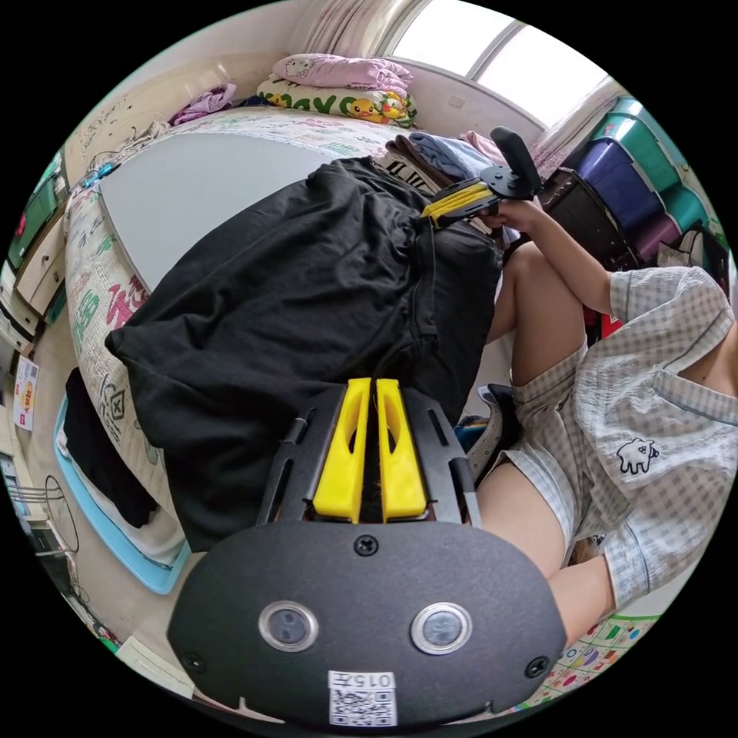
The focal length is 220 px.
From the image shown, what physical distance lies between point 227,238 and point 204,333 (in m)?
0.126

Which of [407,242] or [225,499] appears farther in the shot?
[407,242]

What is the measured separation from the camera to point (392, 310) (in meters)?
0.203

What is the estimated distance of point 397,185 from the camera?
298mm

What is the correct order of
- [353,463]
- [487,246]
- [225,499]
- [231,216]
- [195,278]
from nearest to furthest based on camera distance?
[353,463] → [225,499] → [195,278] → [231,216] → [487,246]

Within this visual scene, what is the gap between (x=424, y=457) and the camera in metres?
0.074

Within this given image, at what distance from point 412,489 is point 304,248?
0.750ft

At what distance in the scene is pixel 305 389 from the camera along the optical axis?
15.7 cm

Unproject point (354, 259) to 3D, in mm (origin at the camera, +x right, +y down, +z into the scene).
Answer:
(-19, -124, 212)

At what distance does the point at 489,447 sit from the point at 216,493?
1.634 ft

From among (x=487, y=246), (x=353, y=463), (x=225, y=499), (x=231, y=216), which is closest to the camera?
(x=353, y=463)

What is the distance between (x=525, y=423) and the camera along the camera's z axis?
0.400 metres

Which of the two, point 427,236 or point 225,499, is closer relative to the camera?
point 225,499

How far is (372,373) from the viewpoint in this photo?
0.178 metres

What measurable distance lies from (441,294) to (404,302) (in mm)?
56

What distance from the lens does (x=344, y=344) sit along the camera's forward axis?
0.585 ft

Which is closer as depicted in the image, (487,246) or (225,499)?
(225,499)

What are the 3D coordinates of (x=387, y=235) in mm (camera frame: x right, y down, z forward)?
(20, -177, 240)

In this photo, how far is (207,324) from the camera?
144 millimetres

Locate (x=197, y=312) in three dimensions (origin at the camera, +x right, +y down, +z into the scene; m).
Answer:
(-0.148, -0.053, 0.143)

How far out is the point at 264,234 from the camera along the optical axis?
0.194 metres

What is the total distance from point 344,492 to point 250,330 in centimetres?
15.1
